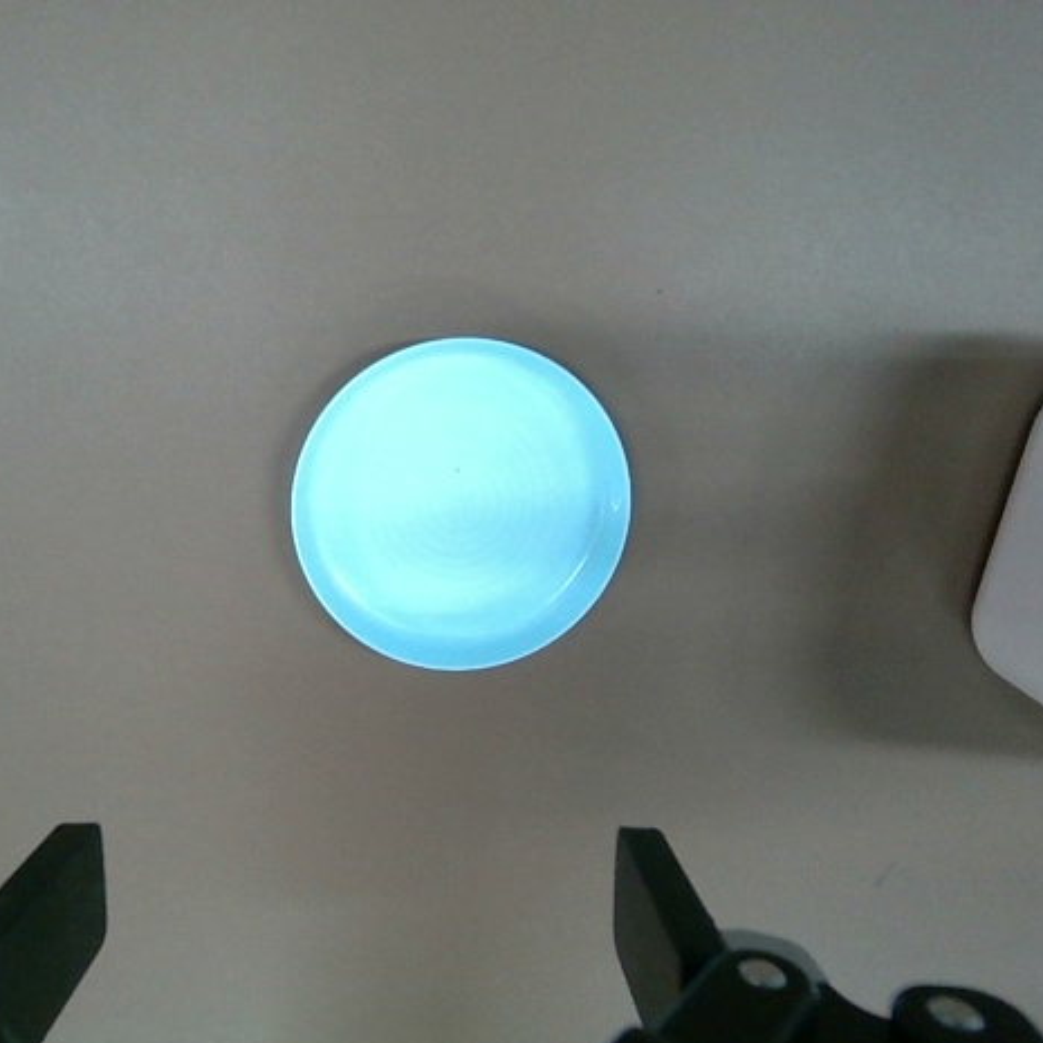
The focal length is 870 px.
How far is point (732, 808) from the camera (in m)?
0.557
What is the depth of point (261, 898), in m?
0.553
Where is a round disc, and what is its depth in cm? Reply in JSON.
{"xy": [460, 534], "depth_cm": 49.1}
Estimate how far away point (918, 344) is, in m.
0.481
